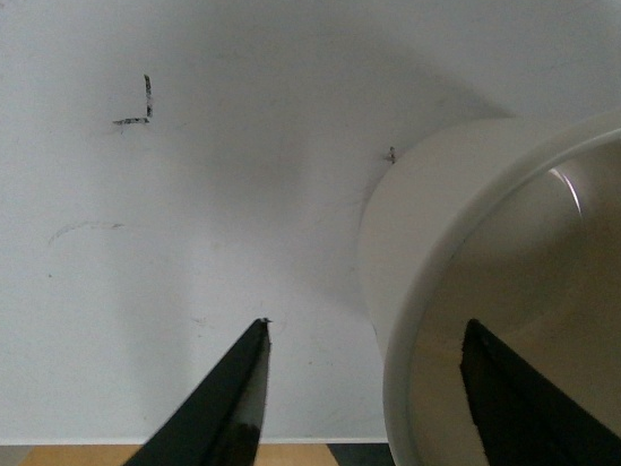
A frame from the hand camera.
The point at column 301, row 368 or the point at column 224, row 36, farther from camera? the point at column 301, row 368
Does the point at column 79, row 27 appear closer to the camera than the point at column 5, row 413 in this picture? yes
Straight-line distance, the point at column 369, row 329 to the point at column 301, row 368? 3.0 centimeters
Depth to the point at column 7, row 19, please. 14.0 centimeters
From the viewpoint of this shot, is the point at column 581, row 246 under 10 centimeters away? no
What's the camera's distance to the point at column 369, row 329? 16.8 centimeters
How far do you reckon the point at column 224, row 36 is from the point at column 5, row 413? 16.1 centimeters
